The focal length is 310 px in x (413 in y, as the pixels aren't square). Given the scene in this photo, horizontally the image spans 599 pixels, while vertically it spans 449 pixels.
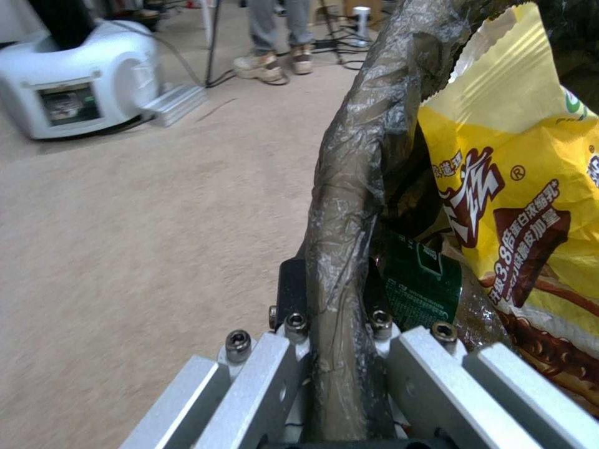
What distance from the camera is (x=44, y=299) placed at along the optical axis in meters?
0.614

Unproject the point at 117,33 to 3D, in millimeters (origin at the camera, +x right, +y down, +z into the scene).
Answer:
(-663, -533, 1103)

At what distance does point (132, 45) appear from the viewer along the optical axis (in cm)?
110.4

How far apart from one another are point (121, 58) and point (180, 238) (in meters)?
0.681

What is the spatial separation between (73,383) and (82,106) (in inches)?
33.19

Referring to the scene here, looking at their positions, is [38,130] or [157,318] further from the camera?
[38,130]

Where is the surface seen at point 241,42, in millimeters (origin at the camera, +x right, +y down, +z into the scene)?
(-352, -853, 1860)

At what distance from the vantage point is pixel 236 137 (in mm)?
1052

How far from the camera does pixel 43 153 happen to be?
3.396 feet

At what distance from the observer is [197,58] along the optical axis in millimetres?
1730

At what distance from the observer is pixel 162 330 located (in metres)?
0.554

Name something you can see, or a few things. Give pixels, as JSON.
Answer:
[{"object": "dark liner bag", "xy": [349, 188]}, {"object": "yellow wrapper", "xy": [512, 180]}]

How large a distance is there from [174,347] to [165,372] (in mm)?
37

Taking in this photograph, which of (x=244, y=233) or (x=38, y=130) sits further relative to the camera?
(x=38, y=130)

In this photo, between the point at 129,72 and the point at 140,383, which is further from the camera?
the point at 129,72

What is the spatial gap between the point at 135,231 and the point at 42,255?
0.677ft

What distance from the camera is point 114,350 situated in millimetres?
534

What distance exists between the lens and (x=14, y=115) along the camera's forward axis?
103.6 cm
